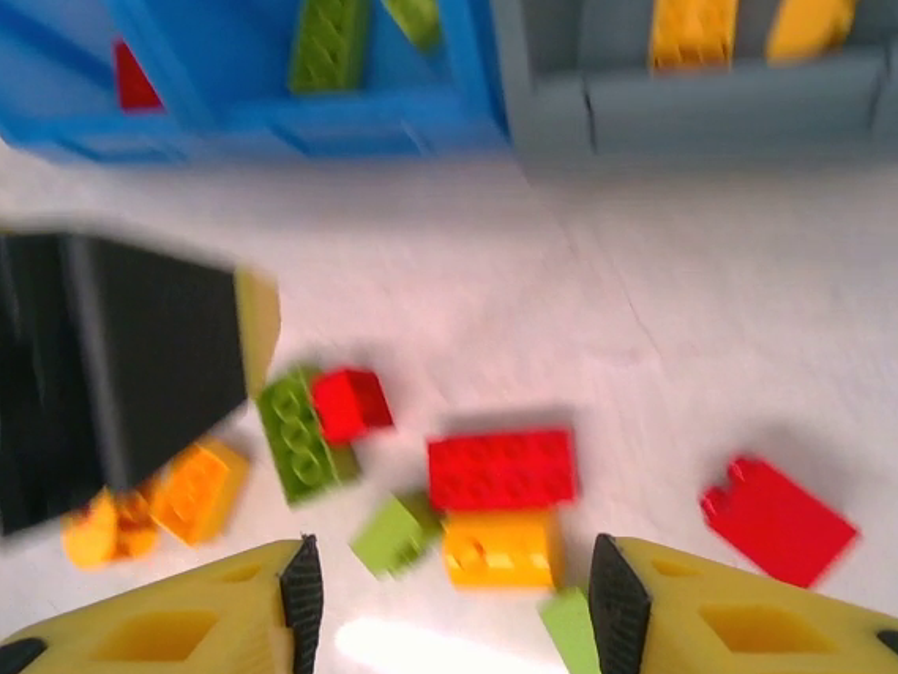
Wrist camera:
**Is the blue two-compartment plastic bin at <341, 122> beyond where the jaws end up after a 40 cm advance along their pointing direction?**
No

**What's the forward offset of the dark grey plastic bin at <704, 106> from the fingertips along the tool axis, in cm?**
16.1 cm

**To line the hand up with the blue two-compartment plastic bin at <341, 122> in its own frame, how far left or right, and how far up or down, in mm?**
Left 48 mm and up 36 mm

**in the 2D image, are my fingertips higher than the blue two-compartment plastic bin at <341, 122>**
No

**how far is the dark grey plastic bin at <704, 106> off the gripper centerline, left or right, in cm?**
Right 8.8 cm

